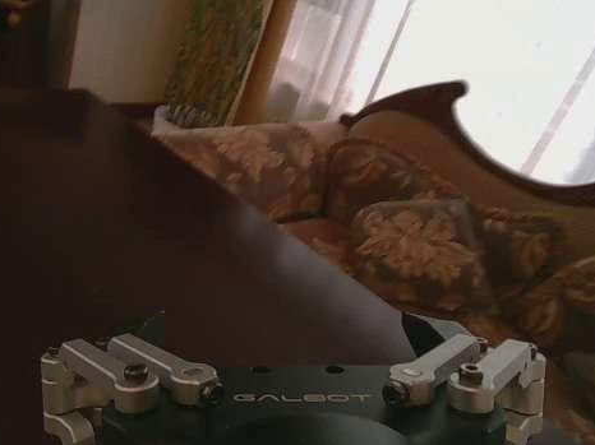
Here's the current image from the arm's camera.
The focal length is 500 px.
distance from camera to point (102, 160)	0.58 metres
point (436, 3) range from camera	2.13 metres
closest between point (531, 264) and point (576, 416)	point (576, 416)
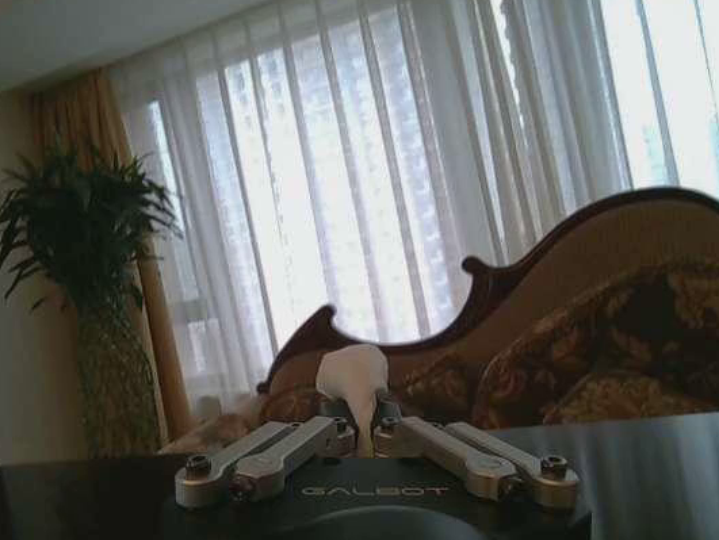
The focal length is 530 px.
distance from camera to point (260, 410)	1.77 metres
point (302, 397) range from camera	1.71 metres
